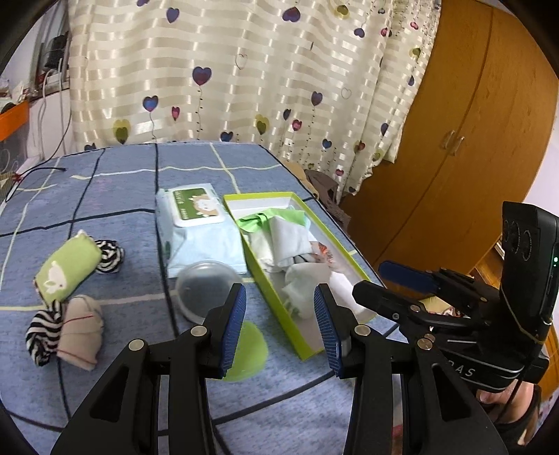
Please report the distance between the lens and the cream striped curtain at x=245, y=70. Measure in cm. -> Its depth is about 50.6 cm.
